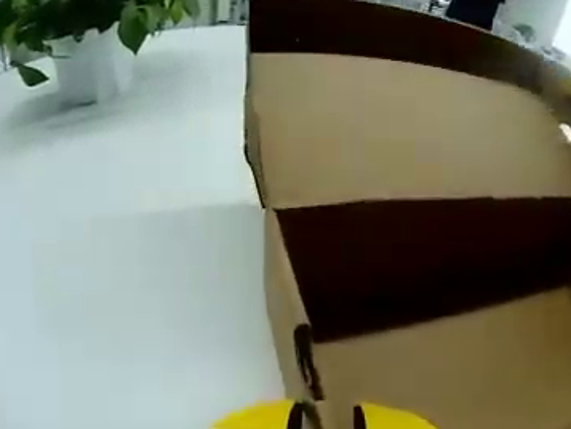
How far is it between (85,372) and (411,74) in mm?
314

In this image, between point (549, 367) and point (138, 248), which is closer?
point (549, 367)

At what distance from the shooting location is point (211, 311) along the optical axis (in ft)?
0.70

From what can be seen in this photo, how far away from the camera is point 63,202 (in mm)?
290

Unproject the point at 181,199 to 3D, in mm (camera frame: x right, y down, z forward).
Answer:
(-95, -15, 298)

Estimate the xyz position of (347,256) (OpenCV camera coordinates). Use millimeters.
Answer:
(32, 22, 173)

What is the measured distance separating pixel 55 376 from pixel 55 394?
1.3cm

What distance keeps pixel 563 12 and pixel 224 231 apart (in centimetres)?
507.5

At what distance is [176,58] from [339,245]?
63.9 centimetres

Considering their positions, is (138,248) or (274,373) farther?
(138,248)

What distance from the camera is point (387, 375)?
16.5 centimetres

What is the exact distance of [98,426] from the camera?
148 millimetres

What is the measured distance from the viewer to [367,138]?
0.19 metres

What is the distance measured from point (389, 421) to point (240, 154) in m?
0.31

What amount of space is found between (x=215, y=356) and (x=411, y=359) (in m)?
0.12

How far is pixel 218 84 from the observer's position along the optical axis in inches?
20.20

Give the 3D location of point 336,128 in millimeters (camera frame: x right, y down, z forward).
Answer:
(29, -51, 193)

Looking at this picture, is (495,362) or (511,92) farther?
(511,92)

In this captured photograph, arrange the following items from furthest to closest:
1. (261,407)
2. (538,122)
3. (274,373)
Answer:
1. (538,122)
2. (274,373)
3. (261,407)

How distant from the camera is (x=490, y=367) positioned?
0.17 m

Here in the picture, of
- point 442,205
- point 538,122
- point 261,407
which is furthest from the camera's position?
point 538,122

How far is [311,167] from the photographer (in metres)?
0.18

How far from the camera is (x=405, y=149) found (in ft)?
0.62
